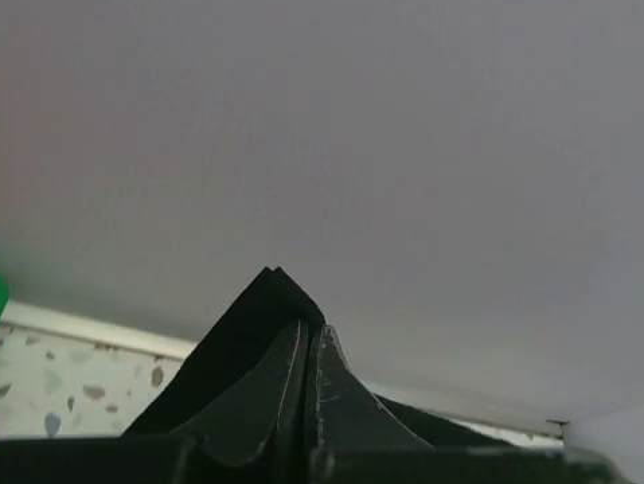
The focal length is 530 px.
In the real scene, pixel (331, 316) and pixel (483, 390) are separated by 0.343 meters, point to point.
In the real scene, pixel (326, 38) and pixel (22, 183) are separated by 0.233 meters, point to point.
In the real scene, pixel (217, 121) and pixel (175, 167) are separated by 0.052 meters, point to point.
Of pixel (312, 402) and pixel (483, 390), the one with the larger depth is pixel (483, 390).
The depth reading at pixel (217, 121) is 0.315 meters.
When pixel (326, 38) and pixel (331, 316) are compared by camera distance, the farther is pixel (331, 316).
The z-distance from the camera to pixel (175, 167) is 0.347 meters.
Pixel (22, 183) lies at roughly 0.358 meters from the camera.
